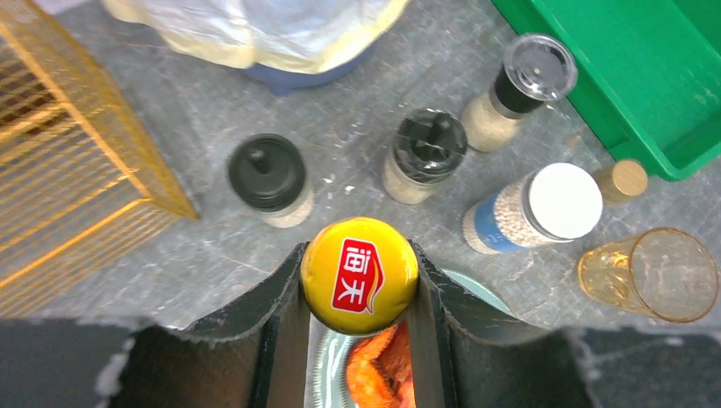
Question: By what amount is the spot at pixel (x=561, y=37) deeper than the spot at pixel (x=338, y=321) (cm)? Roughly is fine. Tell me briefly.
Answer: 29 centimetres farther.

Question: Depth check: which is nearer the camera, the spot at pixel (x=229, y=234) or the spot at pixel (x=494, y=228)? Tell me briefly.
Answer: That would be the spot at pixel (x=494, y=228).

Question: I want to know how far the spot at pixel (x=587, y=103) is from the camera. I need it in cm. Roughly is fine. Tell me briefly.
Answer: Roughly 43 centimetres.

